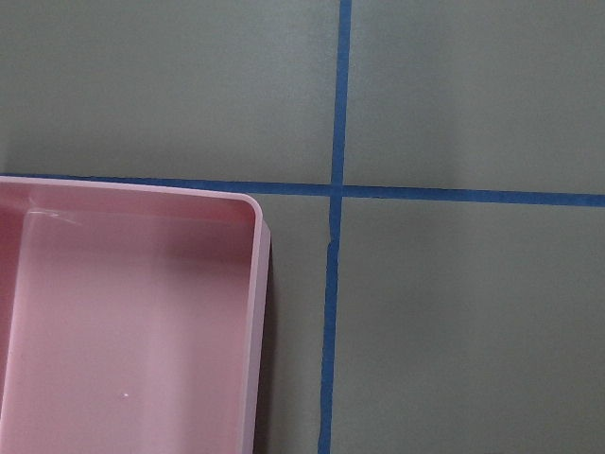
Q: Please tell me the depth of the spot at pixel x=21, y=420 as seen from the camera. Roughly is fine. Say it as you would aloud.
A: thirty-eight centimetres
Q: Tell me how far it is between the spot at pixel x=245, y=139 and the spot at pixel x=576, y=156. Roughly is fine. Say it as you would aloud.
A: twenty-eight centimetres
Q: Next, the distance between the spot at pixel x=21, y=420 and the spot at pixel x=201, y=295. Roughly is fine. Say it as you would aloud.
A: nineteen centimetres
Q: Please determine how far apart the spot at pixel x=19, y=405 and the spot at pixel x=194, y=44 are. Roughly is fine. Say it as you would aloud.
A: thirty-five centimetres
